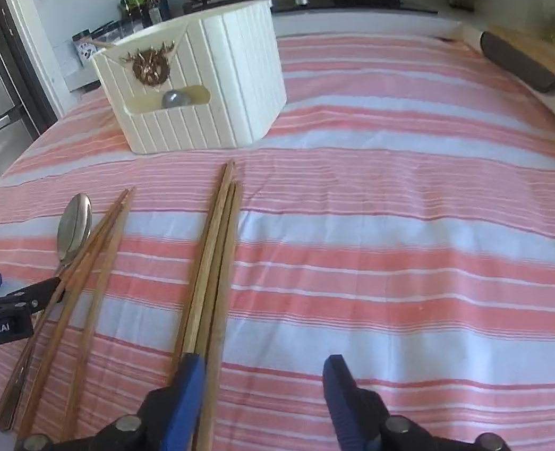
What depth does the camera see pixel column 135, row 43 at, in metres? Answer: 0.231 m
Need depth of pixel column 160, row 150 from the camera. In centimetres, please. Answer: 31.6 cm
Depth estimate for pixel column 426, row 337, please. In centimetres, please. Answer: 14.0 cm
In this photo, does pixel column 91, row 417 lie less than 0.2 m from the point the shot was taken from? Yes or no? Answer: yes
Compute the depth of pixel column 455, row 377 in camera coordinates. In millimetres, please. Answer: 121 mm
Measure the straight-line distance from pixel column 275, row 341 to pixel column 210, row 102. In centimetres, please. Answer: 20.5 cm
